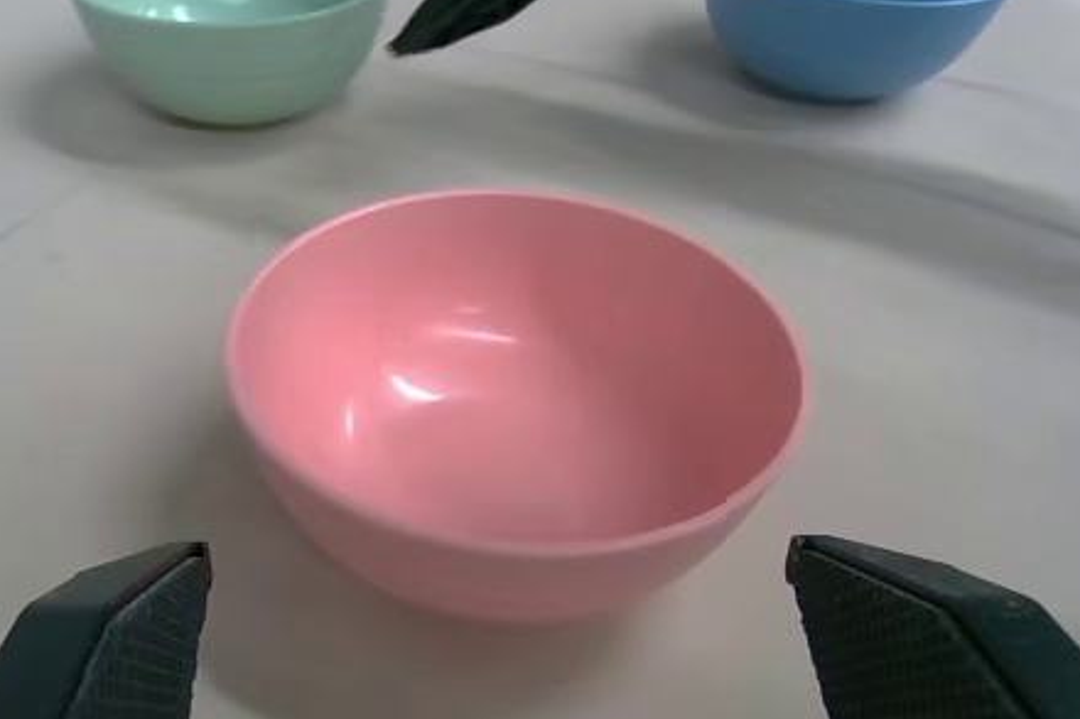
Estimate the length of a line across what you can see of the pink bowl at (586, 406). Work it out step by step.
Real size ~ 12.1 cm
Endpoints: (236, 406), (806, 406)
Size in the image = 806 - 236 = 570 px
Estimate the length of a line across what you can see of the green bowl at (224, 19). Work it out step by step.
Real size ~ 11.5 cm
Endpoints: (82, 19), (381, 19)
Size in the image = 381 - 82 = 299 px
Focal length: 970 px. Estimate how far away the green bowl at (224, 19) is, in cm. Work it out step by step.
Depth = focal length * real size / size in the image = 970 * 11.5 / 299 = 37.3 cm
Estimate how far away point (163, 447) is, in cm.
27.0
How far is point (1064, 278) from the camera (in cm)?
34.8
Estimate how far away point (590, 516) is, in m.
0.248
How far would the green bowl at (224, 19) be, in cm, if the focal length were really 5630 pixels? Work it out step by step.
Depth = focal length * real size / size in the image = 5630 * 11.5 / 299 = 216.5 cm
